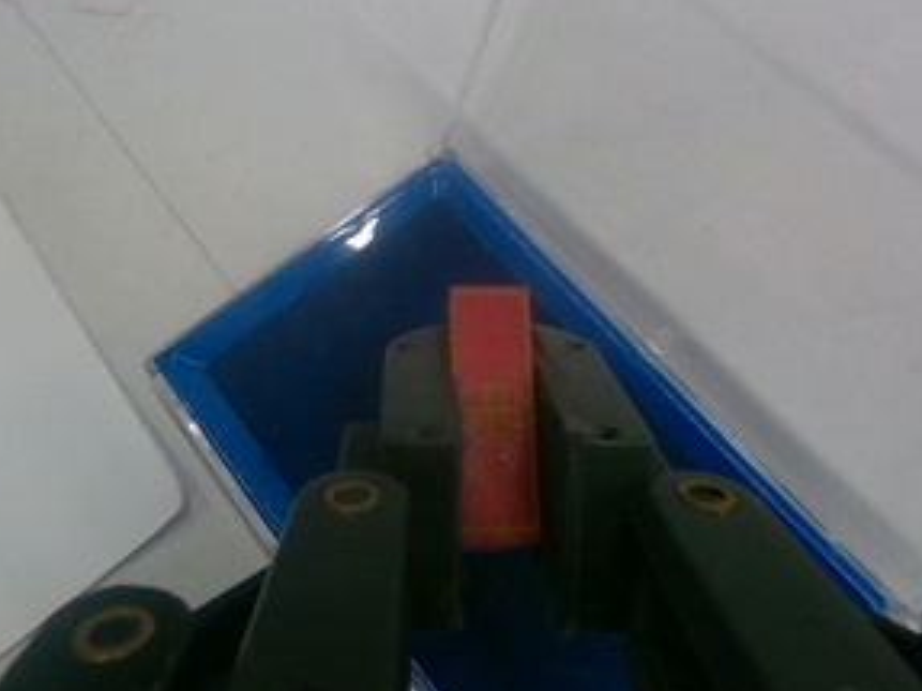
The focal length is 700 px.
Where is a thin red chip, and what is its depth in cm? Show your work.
Position in the image: (493, 416)
Edges: (487, 286), (505, 549)
Size in pixels = sqrt((505 - 487)^2 + (549 - 286)^2) = 264 px
Real size ≈ 3.5 cm
Distance from the camera = focal length * real size / size in pixels = 700 * 3.5 / 264 = 9.3 cm
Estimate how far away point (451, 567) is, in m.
0.08
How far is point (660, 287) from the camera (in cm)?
16.9
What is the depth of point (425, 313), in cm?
15.3
